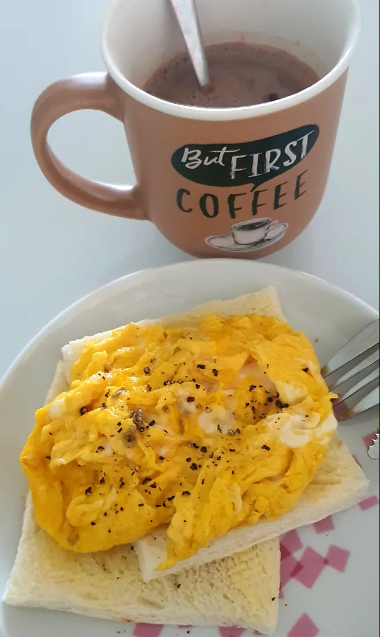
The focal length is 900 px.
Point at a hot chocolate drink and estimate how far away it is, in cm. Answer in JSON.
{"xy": [232, 76], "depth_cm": 39.7}
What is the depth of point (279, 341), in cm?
39.5
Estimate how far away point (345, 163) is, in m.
0.481
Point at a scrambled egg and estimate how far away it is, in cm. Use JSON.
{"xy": [178, 434], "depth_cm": 37.6}
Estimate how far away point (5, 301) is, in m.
0.447
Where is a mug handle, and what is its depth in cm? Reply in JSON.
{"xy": [55, 168], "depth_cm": 39.0}
